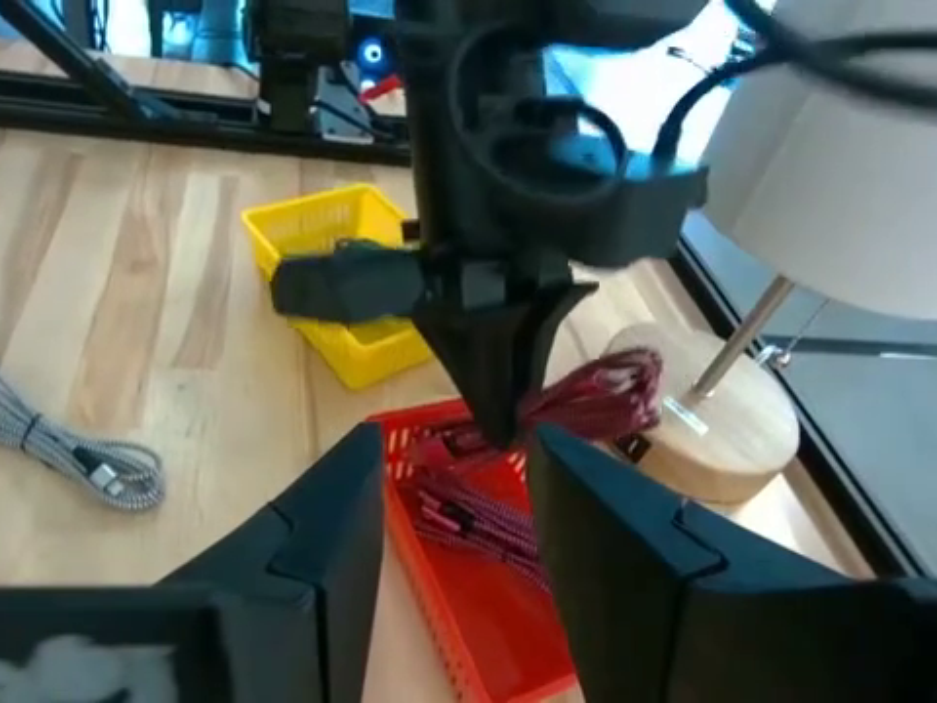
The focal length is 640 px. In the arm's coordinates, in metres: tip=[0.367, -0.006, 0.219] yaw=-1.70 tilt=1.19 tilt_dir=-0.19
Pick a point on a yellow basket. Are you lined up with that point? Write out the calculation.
Yellow basket: pixel (301, 225)
Going straight down, the gripper lands: below the picture
Offset right in the picture ≈ -0.068 m
Offset up in the picture ≈ 0.353 m
Picture right, in the arm's axes = (cos(yaw), sin(yaw)) = (cos(-1.70), sin(-1.70)) = (-0.129, -0.992)
Picture up, in the arm's axes = (-sin(yaw), cos(yaw)) = (0.992, -0.129)
Move = offset right × picture right + offset up × picture up = -0.068 × (-0.129, -0.992) + 0.353 × (0.992, -0.129) = (0.359, 0.022) m
Goal = tip + move = (0.367, -0.006) + (0.359, 0.022) = (0.726, 0.016) m
Length of the move = √(0.359² + 0.022²) = 0.360 m
Lined up (within 0.02 m)? 0.360 ≥ 0.02, so no
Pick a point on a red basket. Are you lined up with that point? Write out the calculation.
Red basket: pixel (492, 616)
Going straight down, the gripper lands: below the picture
Offset right in the picture ≈ 0.066 m
Offset up in the picture ≈ 0.079 m
Picture right, in the arm's axes = (cos(yaw), sin(yaw)) = (cos(-1.70), sin(-1.70)) = (-0.129, -0.992)
Picture up, in the arm's axes = (-sin(yaw), cos(yaw)) = (0.992, -0.129)
Move = offset right × picture right + offset up × picture up = 0.066 × (-0.129, -0.992) + 0.079 × (0.992, -0.129) = (0.070, -0.076) m
Goal = tip + move = (0.367, -0.006) + (0.070, -0.076) = (0.437, -0.082) m
Length of the move = √(0.070² + (-0.076)²) = 0.103 m
Lined up (within 0.02 m)? 0.103 ≥ 0.02, so no
